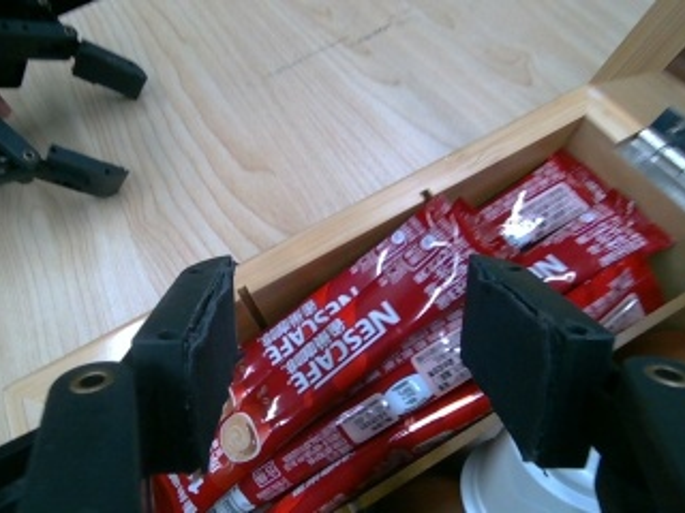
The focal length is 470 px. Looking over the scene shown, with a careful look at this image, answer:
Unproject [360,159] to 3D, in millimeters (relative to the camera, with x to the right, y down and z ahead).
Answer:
(10, -54, 261)

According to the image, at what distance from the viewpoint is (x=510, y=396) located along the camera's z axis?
81 mm

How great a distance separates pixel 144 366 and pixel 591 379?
0.211 feet

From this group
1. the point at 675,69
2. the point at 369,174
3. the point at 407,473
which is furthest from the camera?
the point at 369,174

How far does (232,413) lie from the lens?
14.6cm

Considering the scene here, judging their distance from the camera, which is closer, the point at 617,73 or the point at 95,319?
the point at 617,73

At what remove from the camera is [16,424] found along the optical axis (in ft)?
0.425

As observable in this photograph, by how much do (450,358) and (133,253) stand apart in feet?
0.590

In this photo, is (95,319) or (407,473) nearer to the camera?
(407,473)

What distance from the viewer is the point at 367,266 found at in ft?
0.494

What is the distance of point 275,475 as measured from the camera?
0.470 ft

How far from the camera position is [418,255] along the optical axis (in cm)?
14.1

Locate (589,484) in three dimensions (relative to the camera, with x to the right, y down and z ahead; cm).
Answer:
(6.2, 5.7, 12.0)

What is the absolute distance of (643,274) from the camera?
0.160 m

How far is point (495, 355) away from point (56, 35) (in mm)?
284

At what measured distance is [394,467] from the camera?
0.461 feet

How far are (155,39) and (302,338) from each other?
0.908 feet

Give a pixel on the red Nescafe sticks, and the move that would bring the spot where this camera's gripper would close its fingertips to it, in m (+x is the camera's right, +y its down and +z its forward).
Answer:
[362,345], offset (0.004, 0.020, 0.025)
